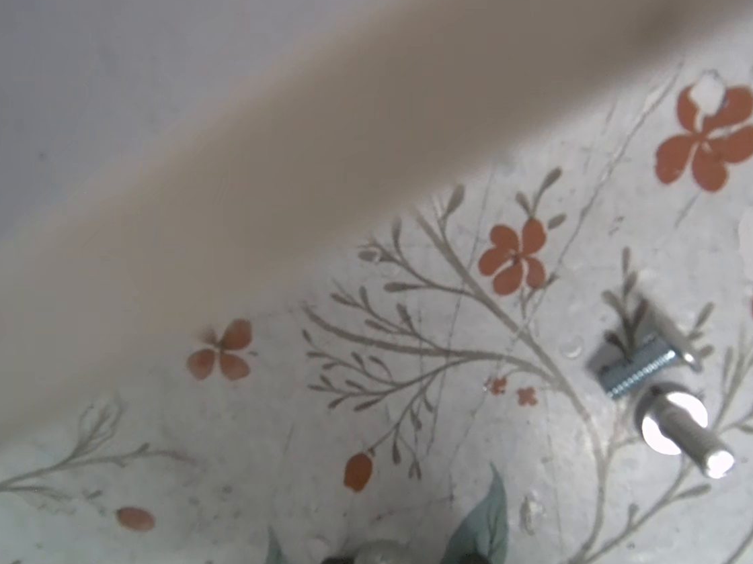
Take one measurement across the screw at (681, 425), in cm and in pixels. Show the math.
Physical size ≈ 1.9 cm
Opposite edges: (648, 407), (734, 455)
Size in the image = √((734 − 648)² + (455 − 407)²) = 98 px
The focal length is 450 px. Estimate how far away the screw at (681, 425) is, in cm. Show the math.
Depth = focal length × physical size ÷ size in the image = 450 × 1.9 ÷ 98 = 8.7 cm
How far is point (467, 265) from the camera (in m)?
0.082
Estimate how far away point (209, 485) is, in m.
0.093
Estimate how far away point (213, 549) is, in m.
0.097
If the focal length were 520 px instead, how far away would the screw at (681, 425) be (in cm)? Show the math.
Depth = focal length × physical size ÷ size in the image = 520 × 1.9 ÷ 98 = 10.1 cm
